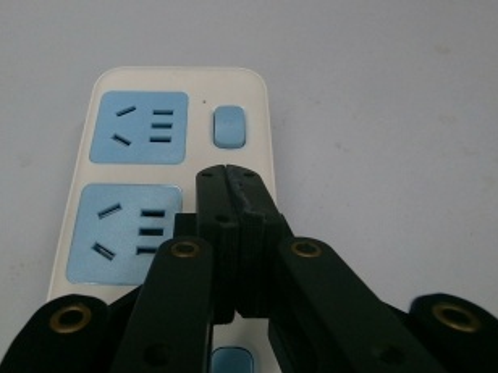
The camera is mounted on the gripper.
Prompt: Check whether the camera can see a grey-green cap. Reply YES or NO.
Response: NO

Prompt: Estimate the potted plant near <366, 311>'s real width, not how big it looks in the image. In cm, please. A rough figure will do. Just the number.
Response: can't see any potted plant

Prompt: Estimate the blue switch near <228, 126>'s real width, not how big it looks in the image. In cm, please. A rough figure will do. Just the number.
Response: 1

